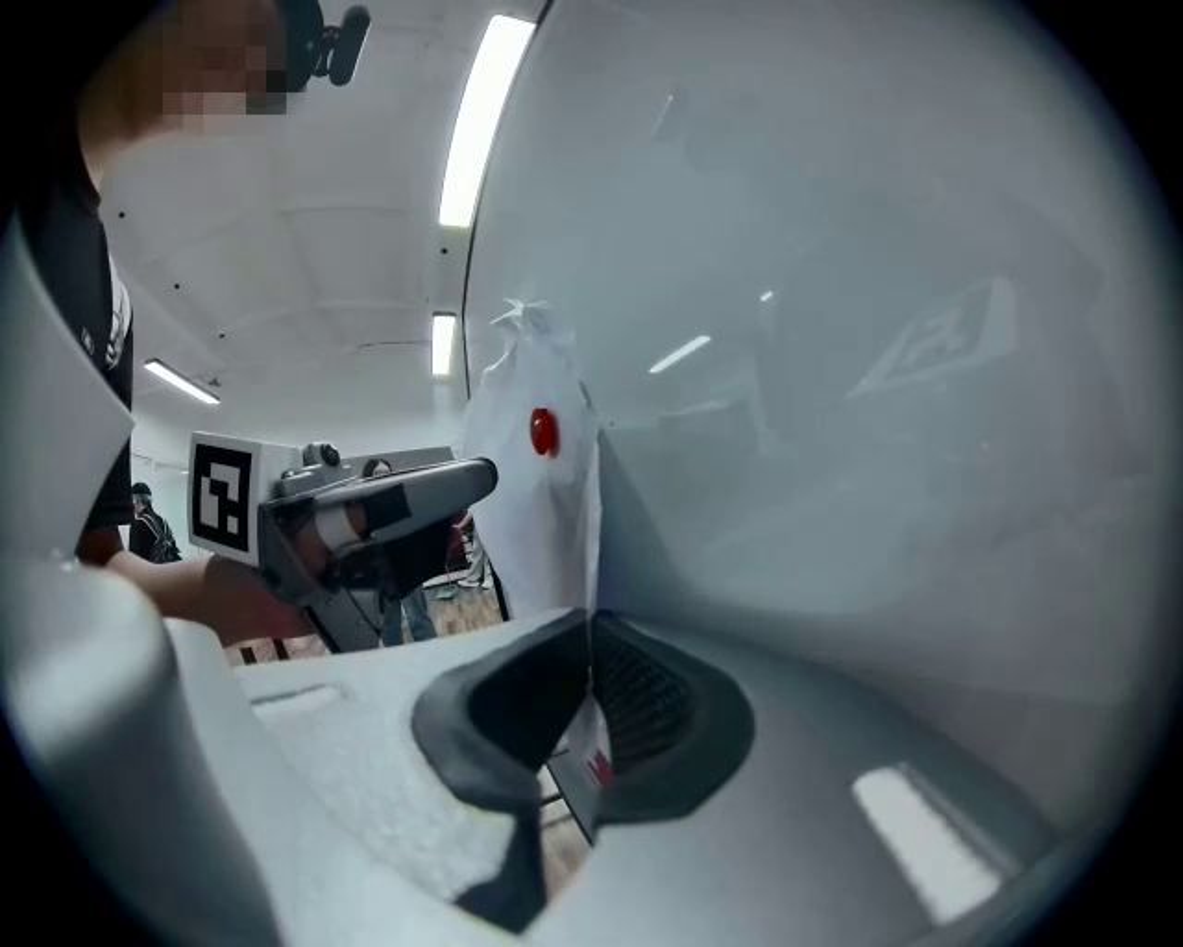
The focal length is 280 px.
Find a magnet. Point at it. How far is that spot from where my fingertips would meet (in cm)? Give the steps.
Where the fingertips would meet: pixel (576, 601), depth ≈ 10.7 cm
Magnet: pixel (540, 431), depth ≈ 16.7 cm
Ahead = object depth − fingertip depth = 16.7 − 10.7 = 6.0 cm
Right of the fingertips ≈ -2.5 cm
Down from the fingertips ≈ -7.6 cm
Straight-line distance = √(ahead² + right² + down²) = √(6.0² + (-2.5)² + (-7.6)²) = 10.0 cm
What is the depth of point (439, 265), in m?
2.354
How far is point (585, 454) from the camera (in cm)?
14.0
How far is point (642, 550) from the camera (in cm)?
10.4
